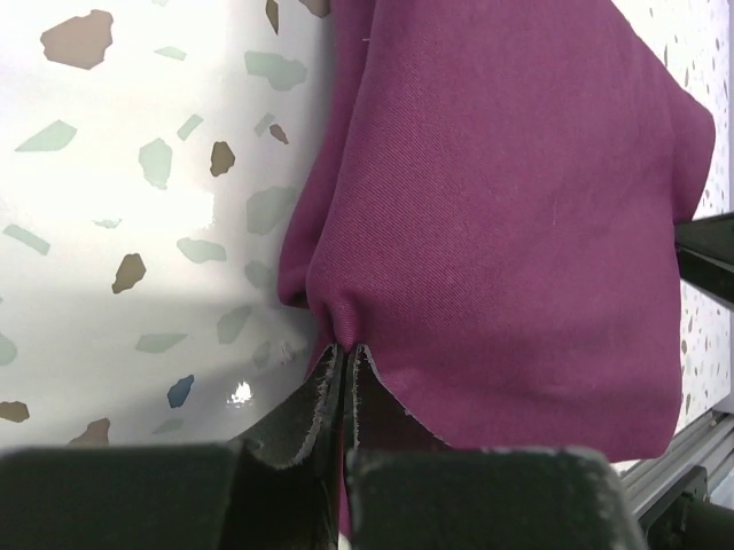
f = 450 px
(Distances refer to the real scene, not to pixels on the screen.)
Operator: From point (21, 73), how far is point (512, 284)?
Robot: 16.7 centimetres
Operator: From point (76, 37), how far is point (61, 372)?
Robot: 9.4 centimetres
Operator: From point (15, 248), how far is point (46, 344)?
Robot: 2.7 centimetres
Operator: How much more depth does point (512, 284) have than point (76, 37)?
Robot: 5.0 centimetres
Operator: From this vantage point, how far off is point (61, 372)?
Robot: 12.2 centimetres
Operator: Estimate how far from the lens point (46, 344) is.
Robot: 12.0 centimetres
